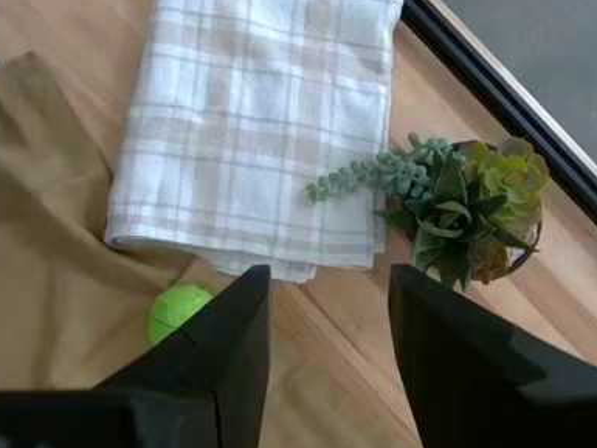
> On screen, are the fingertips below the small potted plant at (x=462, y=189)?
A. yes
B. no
A.
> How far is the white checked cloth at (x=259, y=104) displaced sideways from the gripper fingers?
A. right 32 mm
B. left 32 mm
B.
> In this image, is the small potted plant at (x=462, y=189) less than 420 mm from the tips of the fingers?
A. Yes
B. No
A.
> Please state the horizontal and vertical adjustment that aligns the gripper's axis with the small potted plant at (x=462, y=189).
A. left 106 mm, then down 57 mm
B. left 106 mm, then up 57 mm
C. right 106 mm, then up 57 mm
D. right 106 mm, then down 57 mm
D.
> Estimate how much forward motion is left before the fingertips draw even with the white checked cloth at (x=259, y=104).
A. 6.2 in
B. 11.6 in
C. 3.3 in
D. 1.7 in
B.
